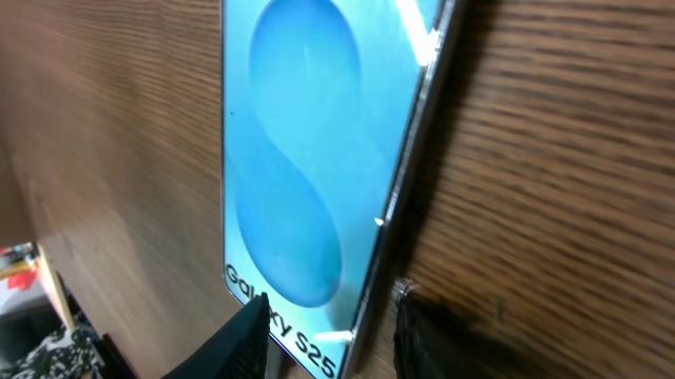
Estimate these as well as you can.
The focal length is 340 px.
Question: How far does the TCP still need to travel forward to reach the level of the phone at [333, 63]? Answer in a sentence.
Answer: The axial distance from the jaws to the phone at [333, 63] is 0.3in.

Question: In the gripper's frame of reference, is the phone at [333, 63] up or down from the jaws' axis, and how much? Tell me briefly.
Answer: It's 2.6in up in the gripper's frame.

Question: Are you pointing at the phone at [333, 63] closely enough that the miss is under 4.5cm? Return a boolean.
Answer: false

